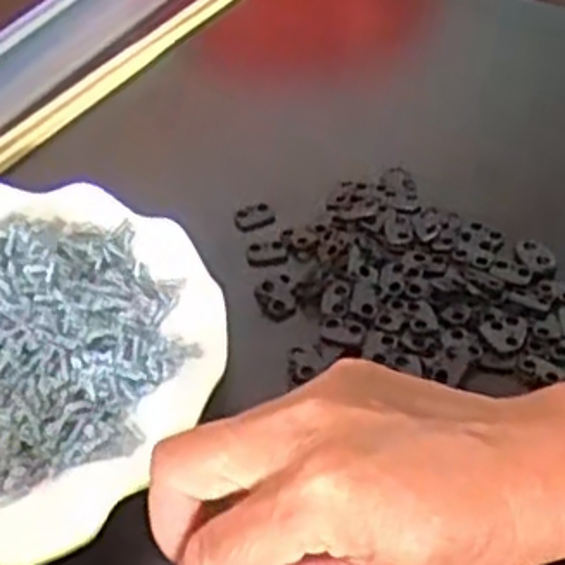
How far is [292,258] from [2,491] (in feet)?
0.532

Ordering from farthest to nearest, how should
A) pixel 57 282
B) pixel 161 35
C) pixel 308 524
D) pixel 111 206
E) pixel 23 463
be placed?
pixel 161 35 > pixel 111 206 > pixel 57 282 > pixel 23 463 > pixel 308 524

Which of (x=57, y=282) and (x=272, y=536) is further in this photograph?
(x=57, y=282)

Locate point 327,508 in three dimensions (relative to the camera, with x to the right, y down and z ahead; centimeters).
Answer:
(1.3, 6.4, 29.7)

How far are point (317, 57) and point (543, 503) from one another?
40.3cm

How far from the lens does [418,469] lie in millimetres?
304

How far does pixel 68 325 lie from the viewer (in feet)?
1.311

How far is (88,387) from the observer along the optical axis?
0.388m

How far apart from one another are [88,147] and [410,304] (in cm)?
23.9

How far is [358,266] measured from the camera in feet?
1.482

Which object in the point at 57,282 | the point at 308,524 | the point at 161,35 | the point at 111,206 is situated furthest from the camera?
the point at 161,35

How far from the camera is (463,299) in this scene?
433mm

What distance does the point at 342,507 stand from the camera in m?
0.297

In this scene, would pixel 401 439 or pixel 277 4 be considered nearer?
pixel 401 439

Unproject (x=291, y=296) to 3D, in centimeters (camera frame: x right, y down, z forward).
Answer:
(0.4, 0.6, 44.3)

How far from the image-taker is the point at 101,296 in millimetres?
412

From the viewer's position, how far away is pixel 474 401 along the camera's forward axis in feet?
1.097

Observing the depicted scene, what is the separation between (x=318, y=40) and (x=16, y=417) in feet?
1.177

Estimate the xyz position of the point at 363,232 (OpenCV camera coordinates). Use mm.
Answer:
(37, -23, 468)

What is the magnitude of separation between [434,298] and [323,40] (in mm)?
277

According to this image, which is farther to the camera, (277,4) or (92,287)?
(277,4)

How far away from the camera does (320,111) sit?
593mm
